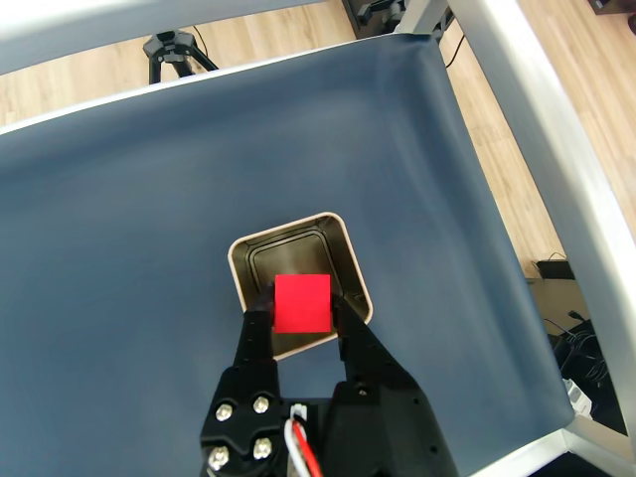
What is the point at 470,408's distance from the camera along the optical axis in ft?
0.794

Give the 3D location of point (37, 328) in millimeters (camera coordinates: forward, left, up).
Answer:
(214, 244, -80)

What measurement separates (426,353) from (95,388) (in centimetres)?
30.8

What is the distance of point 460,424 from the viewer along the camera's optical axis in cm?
23.8

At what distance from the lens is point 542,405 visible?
0.244 meters

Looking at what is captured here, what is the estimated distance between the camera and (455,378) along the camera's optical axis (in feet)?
0.808

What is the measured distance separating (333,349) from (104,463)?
0.217 m

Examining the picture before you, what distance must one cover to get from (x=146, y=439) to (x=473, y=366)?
31.3 cm

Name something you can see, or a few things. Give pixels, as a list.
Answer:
- container (260, 260)
- red cube (303, 303)

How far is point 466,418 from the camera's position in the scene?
24.0cm

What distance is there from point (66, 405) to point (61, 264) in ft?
0.405

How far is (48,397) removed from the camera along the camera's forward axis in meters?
0.206

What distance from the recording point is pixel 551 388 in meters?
0.248

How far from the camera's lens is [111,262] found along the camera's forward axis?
23.1cm

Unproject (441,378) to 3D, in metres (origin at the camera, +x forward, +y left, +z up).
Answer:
(0.245, -0.131, -0.140)
